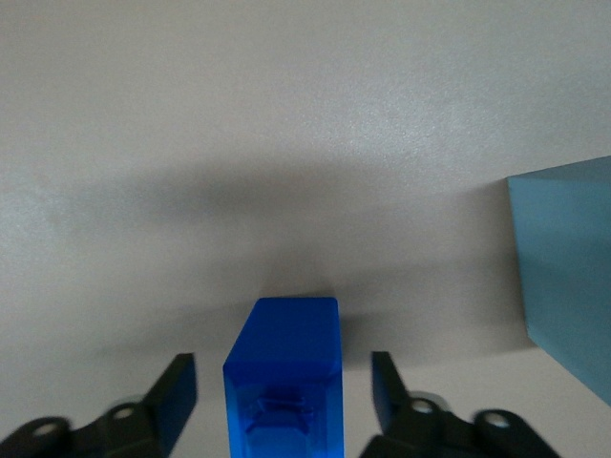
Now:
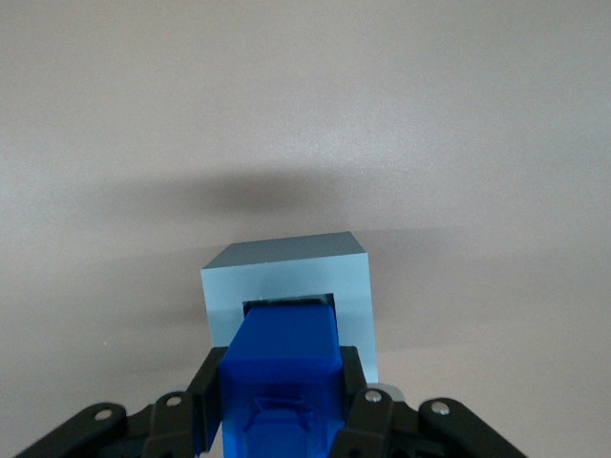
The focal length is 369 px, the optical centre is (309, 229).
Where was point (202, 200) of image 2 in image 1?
[465, 118]
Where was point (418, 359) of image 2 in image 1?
out of view
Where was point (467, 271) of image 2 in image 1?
out of view
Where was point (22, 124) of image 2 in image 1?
[200, 35]
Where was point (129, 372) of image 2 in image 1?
[363, 374]
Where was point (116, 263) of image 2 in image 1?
[342, 223]
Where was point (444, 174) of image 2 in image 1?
out of view
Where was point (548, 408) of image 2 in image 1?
out of view
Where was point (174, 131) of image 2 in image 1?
[420, 17]
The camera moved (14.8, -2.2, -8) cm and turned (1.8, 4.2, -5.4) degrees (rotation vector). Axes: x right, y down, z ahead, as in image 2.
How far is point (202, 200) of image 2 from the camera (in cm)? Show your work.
In image 1: (465, 118)
Lens distortion: small
Corrected for the turn = (465, 118) rotated by (-1.8, -4.2, 5.4) degrees = (442, 147)
Parallax in x = 442 - 202 = 240 px
Pixels from centre = 442 - 309 = 133 px
Depth = (focal length * move right - pixels from centre * move ahead) / parallax = (369 * 14.8 - 133 * (-8)) / 240 = (5461.2 - (-1064)) / 240 = 6525.2 / 240 = 27.2 cm
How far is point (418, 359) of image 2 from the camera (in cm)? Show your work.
In image 1: out of view, so can't triangulate
Depth by eye ≈ 28.7 cm
